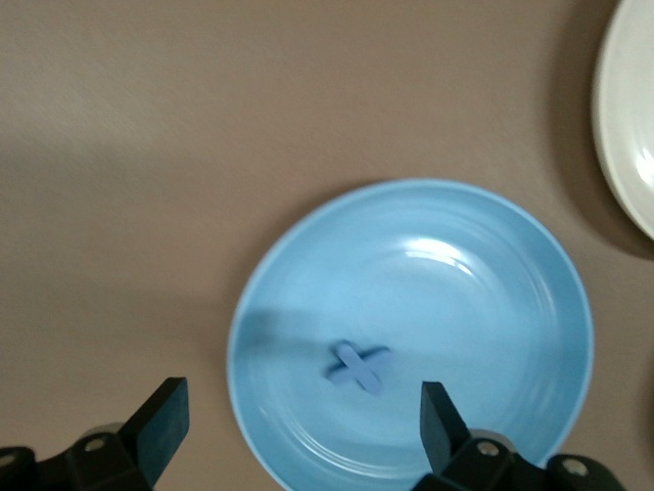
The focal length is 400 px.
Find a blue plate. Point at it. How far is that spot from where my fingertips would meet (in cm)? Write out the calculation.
Where the fingertips would meet: at (305, 399), depth ≈ 16.4 cm
Blue plate: at (436, 275), depth ≈ 22.6 cm
Ahead = object depth − fingertip depth = 22.6 − 16.4 = 6.2 cm
Right of the fingertips ≈ 7.1 cm
Down from the fingertips ≈ -4.8 cm
Straight-line distance = √(ahead² + right² + down²) = √(6.2² + 7.1² + (-4.8)²) = 10.6 cm
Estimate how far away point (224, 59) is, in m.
0.202
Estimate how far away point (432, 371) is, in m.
0.235
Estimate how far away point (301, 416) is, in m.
0.229
